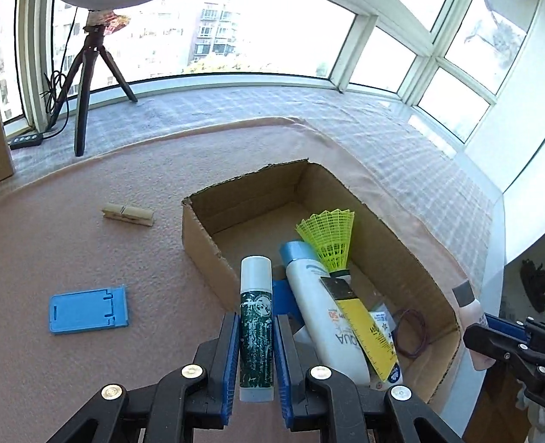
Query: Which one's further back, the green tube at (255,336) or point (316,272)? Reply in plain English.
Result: Of the green tube at (255,336) and point (316,272), the one farther from the camera is point (316,272).
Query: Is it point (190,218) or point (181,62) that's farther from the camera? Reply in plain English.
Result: For point (190,218) versus point (181,62), the deeper object is point (181,62).
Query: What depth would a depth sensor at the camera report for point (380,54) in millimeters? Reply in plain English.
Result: Point (380,54) sits 943 mm from the camera.
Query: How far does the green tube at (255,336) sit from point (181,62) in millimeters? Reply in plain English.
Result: The estimated distance from the green tube at (255,336) to point (181,62) is 610 mm.
